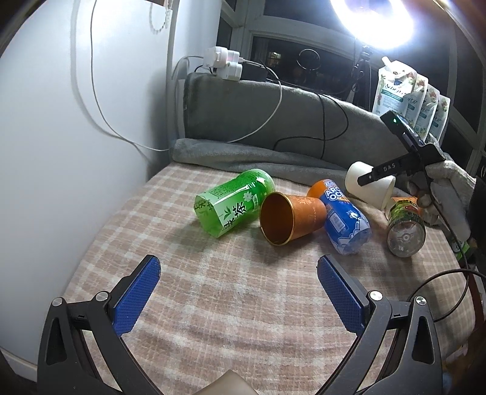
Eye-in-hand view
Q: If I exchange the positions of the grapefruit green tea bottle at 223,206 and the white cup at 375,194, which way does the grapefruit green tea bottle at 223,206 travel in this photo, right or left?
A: right
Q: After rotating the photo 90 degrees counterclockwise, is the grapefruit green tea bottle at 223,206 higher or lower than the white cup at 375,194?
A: lower
